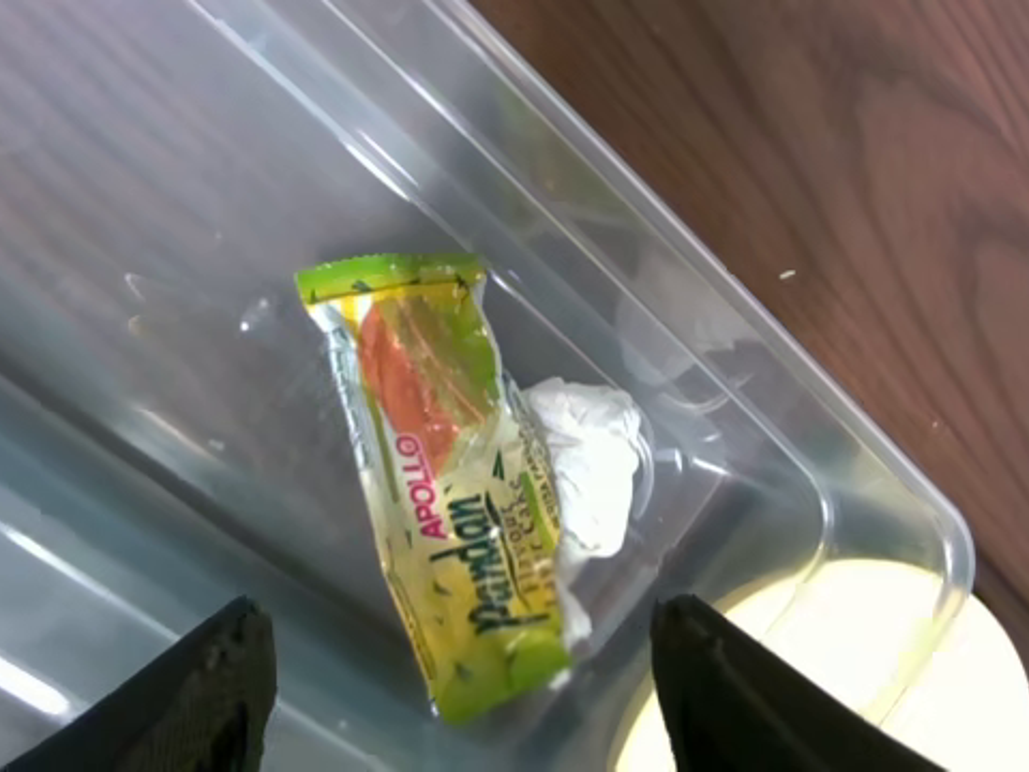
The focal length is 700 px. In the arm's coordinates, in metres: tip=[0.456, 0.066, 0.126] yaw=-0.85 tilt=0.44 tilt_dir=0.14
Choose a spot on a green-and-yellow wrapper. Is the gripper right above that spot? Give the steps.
Green-and-yellow wrapper: pixel (442, 483)
Going straight down, the gripper lands at: (358, 471)
Gap right in the image ≈ 0.024 m
Gap up in the image ≈ -0.003 m
Image right, in the arm's axes = (cos(yaw), sin(yaw)) = (cos(-0.85), sin(-0.85)) = (0.660, -0.751)
Image up, in the arm's axes = (-sin(yaw), cos(yaw)) = (0.751, 0.660)
Move = gap right * image right + gap up * image up = 0.024 * (0.660, -0.751) + (-0.003) * (0.751, 0.660) = (0.014, -0.020) m
Target = tip + move = (0.456, 0.066) + (0.014, -0.020) = (0.470, 0.046) m
Distance to move = sqrt(0.014^2 + (-0.020)^2) = 0.024 m
Lined up (within 0.02 m)? 0.024 >= 0.02, so no
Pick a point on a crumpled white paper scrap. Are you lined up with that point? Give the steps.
Crumpled white paper scrap: pixel (592, 464)
Going straight down, the gripper lands at: (358, 471)
Gap right in the image ≈ 0.070 m
Gap up in the image ≈ 0.001 m
Image right, in the arm's axes = (cos(yaw), sin(yaw)) = (cos(-0.85), sin(-0.85)) = (0.660, -0.751)
Image up, in the arm's axes = (-sin(yaw), cos(yaw)) = (0.751, 0.660)
Move = gap right * image right + gap up * image up = 0.070 * (0.660, -0.751) + 0.001 * (0.751, 0.660) = (0.047, -0.052) m
Target = tip + move = (0.456, 0.066) + (0.047, -0.052) = (0.503, 0.014) m
Distance to move = sqrt(0.047^2 + (-0.052)^2) = 0.070 m
Lined up (within 0.02 m)? 0.070 >= 0.02, so no
